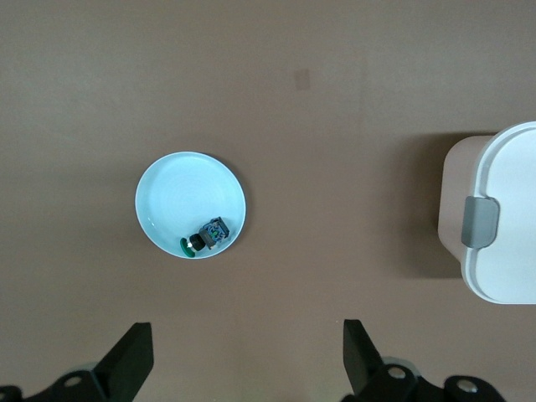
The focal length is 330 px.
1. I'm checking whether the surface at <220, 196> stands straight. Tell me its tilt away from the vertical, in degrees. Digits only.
88
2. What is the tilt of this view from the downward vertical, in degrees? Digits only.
14
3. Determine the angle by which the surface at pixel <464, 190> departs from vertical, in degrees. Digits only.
13
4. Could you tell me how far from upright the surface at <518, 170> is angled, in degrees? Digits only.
89
